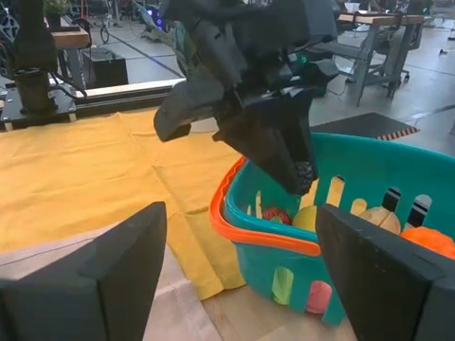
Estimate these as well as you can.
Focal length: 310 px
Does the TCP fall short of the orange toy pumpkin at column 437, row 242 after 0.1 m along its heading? Yes
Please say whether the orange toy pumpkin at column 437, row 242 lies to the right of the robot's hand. Yes
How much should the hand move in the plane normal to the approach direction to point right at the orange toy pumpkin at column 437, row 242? 0.188 m right and 0.102 m down
